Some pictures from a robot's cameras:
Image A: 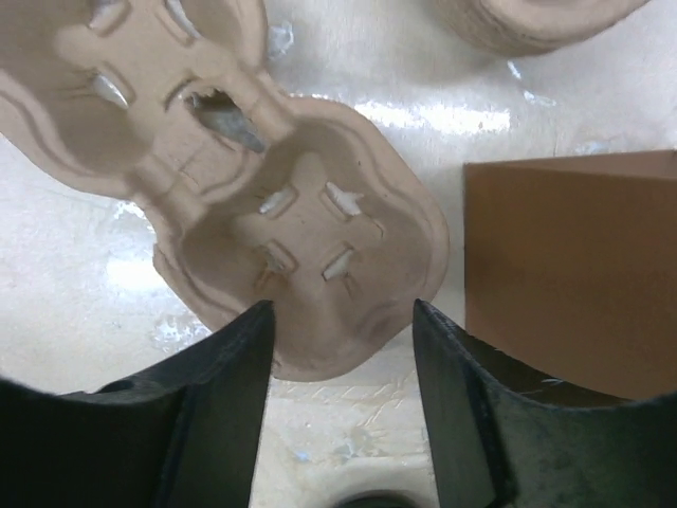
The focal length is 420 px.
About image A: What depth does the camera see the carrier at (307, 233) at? 21.0 centimetres.
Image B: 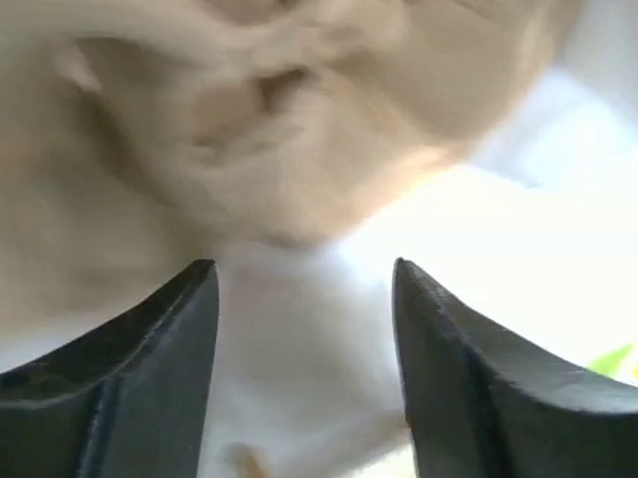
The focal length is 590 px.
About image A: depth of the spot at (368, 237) The depth is 21.2 centimetres.
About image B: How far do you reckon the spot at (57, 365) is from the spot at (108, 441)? They're about 1.9 centimetres apart.
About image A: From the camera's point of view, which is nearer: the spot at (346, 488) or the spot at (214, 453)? That's the spot at (214, 453).
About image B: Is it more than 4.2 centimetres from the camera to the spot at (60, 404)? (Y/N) Y.
